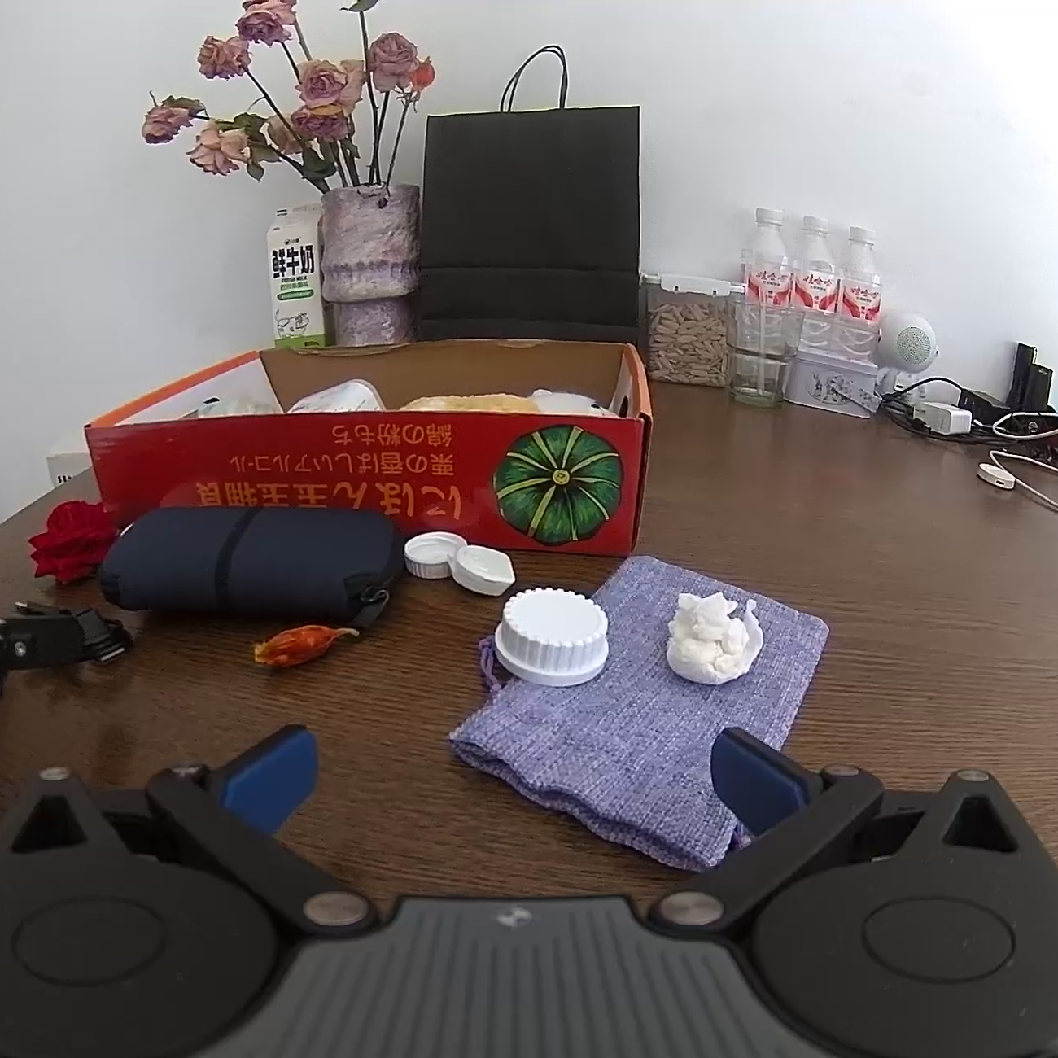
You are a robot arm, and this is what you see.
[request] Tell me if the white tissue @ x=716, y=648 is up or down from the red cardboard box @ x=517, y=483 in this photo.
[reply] down
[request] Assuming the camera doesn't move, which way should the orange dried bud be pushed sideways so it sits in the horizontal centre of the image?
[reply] right
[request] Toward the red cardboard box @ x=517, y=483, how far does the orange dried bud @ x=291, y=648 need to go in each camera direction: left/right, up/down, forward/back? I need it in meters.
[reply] right: 0.085 meters / up: 0.071 meters / forward: 0.061 meters
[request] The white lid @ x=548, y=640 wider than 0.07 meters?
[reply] no
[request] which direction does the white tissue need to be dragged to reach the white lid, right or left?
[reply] left
